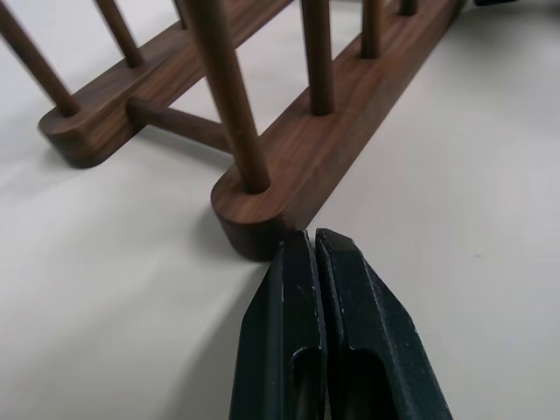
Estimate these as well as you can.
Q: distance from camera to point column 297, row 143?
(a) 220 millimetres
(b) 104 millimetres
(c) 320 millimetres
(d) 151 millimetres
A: (b) 104 millimetres
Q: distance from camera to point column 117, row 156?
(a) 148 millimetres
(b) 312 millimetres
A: (a) 148 millimetres
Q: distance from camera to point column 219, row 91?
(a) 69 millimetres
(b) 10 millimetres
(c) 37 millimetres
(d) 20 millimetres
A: (a) 69 millimetres
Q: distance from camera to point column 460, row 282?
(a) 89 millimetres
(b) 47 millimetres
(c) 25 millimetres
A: (a) 89 millimetres
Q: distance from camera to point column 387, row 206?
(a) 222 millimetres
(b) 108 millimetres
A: (b) 108 millimetres
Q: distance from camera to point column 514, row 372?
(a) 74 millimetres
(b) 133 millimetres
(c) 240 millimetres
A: (a) 74 millimetres
